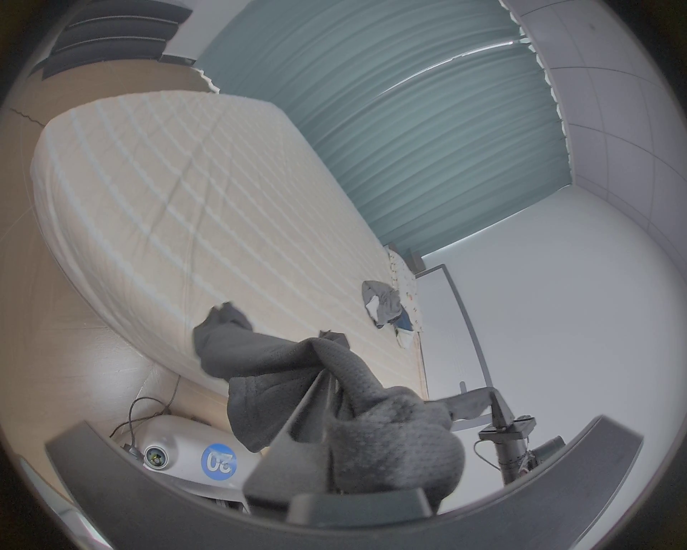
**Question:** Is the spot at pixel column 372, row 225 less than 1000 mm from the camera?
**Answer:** nope

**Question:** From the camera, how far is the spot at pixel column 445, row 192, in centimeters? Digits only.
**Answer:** 160.2

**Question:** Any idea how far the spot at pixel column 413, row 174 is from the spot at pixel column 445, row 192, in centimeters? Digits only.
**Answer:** 37.5

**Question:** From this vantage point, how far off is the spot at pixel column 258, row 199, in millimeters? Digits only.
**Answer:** 526

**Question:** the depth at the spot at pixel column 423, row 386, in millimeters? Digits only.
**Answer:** 1090

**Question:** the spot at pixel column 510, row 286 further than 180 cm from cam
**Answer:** nope

